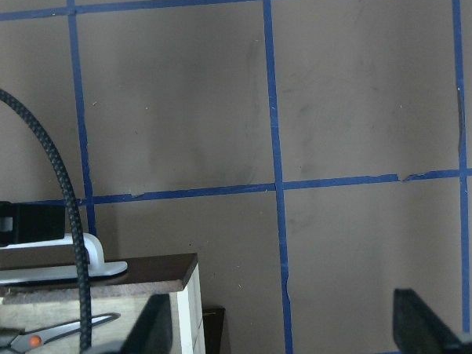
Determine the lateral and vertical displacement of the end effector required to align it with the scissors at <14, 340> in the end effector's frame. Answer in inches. left: 9.5 in and down: 4.9 in
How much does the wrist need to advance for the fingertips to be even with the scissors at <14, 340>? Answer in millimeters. 169 mm
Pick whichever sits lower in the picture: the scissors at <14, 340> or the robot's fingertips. the scissors at <14, 340>
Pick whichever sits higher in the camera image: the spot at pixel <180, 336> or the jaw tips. the jaw tips
